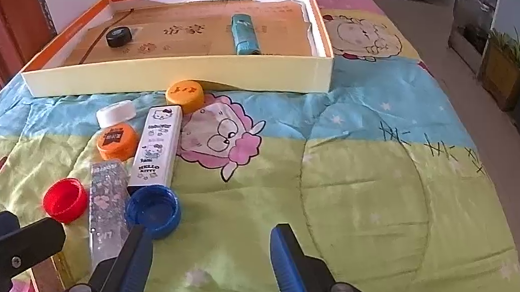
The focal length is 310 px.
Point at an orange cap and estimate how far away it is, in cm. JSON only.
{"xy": [187, 92], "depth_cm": 23.8}
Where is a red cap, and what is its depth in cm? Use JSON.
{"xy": [64, 199], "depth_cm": 18.8}
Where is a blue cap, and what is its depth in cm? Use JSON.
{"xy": [154, 208], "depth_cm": 17.7}
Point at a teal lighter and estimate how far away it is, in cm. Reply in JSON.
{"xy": [246, 42], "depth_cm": 28.2}
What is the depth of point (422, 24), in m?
1.485
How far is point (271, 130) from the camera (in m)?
0.215
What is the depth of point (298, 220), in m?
0.164
